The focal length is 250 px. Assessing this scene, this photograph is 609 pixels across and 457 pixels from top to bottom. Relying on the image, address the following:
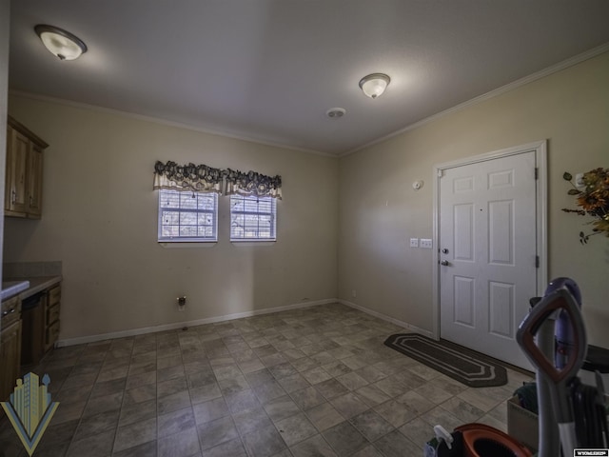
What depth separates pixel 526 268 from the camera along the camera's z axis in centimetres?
248

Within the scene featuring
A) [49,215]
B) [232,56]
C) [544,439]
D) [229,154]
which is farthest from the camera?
[229,154]

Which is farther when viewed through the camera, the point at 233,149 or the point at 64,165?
the point at 233,149

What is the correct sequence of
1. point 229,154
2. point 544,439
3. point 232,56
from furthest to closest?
point 229,154 > point 232,56 > point 544,439

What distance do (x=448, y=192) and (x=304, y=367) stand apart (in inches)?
103

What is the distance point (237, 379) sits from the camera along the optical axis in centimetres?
235

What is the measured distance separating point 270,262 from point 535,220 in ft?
11.2

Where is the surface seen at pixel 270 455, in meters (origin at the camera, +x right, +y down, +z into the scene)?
(-0.21, 1.38, 1.54)

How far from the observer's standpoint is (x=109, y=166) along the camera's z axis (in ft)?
10.4

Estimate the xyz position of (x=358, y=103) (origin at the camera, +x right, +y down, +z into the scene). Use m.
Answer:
(0.63, -1.47, 2.97)

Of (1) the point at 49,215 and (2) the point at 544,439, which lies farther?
(1) the point at 49,215

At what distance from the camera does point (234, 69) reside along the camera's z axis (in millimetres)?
2371

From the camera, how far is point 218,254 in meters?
3.82

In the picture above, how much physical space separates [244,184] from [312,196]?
1338mm

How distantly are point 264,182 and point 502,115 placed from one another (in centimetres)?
313

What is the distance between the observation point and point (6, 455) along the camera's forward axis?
4.89 feet

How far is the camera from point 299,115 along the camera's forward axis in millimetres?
3295

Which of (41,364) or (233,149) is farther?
(233,149)

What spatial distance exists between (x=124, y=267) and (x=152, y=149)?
160 centimetres

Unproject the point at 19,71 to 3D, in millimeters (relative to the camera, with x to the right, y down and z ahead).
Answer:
(-2734, -1501, 2426)

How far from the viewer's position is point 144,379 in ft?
7.62

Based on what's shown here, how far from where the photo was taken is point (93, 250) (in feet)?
10.2

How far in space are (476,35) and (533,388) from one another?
7.98 feet
